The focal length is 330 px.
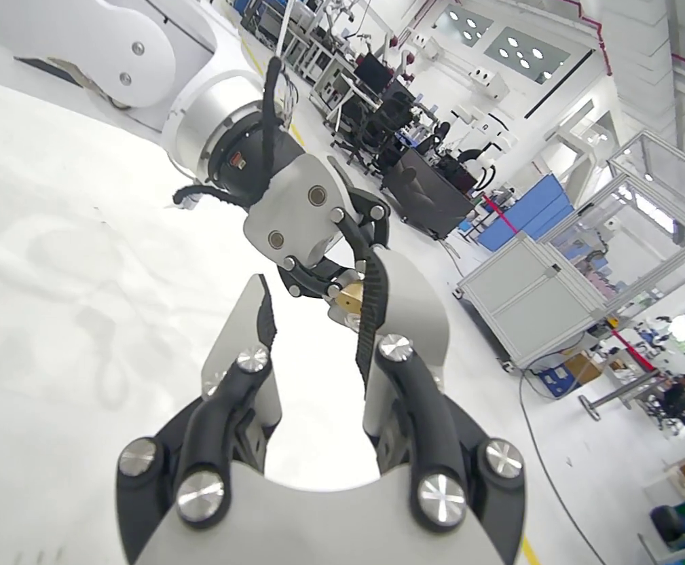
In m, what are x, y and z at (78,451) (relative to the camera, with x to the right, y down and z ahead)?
(-0.181, 0.118, 0.201)

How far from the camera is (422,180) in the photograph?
4177 mm

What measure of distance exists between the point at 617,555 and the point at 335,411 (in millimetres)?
2849

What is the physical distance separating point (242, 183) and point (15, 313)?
8.72 inches

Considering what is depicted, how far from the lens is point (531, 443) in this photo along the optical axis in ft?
7.581

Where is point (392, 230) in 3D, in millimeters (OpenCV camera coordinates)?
(590, -610, 3794)

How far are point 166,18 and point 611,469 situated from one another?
412.4cm

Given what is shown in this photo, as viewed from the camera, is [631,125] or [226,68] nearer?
[226,68]

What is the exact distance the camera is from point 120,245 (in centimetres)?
33.7

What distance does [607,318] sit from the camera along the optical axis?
261.9 centimetres

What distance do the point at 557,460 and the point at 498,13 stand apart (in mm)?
8074

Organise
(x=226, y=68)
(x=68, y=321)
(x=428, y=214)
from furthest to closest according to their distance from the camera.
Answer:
(x=428, y=214), (x=68, y=321), (x=226, y=68)

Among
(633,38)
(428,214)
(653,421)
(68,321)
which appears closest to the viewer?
(68,321)

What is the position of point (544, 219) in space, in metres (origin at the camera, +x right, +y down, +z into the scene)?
(4.358, -1.383, 7.267)

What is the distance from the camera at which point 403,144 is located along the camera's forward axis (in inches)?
193.96

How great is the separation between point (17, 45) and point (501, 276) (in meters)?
3.421

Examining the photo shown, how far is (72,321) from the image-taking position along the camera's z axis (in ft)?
0.833

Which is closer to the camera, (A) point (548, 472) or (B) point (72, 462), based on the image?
(B) point (72, 462)

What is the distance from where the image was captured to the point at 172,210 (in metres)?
0.431

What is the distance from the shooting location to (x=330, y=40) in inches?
222.74

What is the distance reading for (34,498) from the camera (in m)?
0.169

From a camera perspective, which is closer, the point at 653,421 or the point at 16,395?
the point at 16,395

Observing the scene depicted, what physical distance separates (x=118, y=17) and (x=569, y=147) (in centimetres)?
868.6
